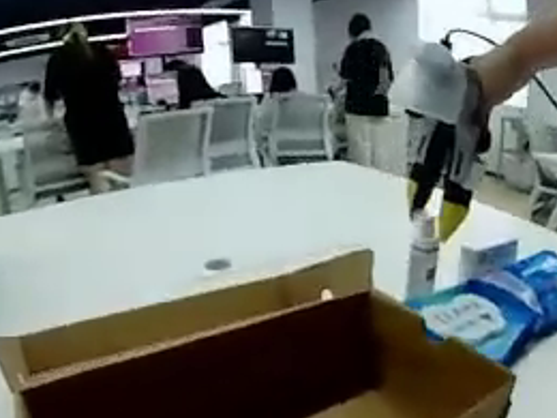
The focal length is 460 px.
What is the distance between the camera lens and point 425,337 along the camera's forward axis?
31.7cm

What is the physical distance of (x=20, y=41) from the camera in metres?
5.555

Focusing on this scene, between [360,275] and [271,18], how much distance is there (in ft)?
22.465

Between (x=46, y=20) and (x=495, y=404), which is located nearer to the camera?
(x=495, y=404)

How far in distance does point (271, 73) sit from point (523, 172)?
2.963 meters

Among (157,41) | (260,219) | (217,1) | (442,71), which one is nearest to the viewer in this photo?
(442,71)

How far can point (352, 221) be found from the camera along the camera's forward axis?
83.2 cm

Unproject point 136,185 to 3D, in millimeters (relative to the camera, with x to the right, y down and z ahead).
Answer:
(-695, -133, 2170)

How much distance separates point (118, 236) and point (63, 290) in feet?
0.691

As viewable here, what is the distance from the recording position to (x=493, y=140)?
4.909 m

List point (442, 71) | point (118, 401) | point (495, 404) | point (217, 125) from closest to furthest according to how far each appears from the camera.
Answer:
point (495, 404) < point (118, 401) < point (442, 71) < point (217, 125)

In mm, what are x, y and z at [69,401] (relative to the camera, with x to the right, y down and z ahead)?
(-133, 120, 247)

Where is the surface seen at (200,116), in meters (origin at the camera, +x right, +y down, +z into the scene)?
(-0.385, -0.481, 2.275)

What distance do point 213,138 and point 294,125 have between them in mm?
971

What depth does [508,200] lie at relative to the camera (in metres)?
4.081

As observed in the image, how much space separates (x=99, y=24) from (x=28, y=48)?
1089mm

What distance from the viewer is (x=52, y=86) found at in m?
2.640

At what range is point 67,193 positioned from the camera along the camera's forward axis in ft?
9.685

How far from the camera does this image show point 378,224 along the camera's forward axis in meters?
0.828

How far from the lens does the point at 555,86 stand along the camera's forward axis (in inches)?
170.86

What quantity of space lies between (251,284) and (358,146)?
3505 mm

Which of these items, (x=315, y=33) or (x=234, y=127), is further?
(x=315, y=33)

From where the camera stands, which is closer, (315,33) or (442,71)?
(442,71)
